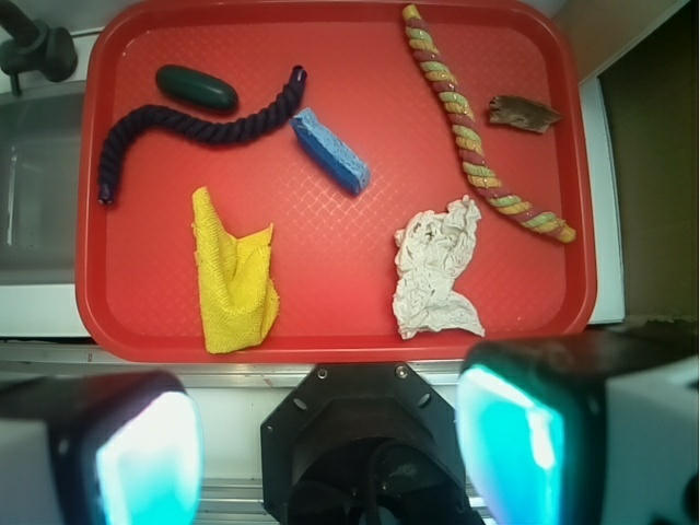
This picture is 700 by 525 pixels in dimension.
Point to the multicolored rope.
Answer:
[474,142]

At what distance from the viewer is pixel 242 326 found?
0.845ft

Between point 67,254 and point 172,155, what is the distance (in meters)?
0.121

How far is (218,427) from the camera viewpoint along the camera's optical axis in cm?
28.2

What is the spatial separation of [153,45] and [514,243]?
35.3 cm

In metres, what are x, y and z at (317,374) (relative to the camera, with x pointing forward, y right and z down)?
(0.270, -0.011, 0.080)

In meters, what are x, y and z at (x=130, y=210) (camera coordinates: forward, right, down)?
(0.289, -0.165, -0.047)

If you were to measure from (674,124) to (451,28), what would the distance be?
19.5cm

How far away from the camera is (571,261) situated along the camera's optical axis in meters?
0.289

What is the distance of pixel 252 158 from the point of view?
293 mm

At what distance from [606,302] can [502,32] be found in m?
0.256

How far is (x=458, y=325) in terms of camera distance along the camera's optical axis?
0.877 ft

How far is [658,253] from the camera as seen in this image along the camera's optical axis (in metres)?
0.266

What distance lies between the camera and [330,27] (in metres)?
0.302

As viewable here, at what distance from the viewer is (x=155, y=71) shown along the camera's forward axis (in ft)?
0.977
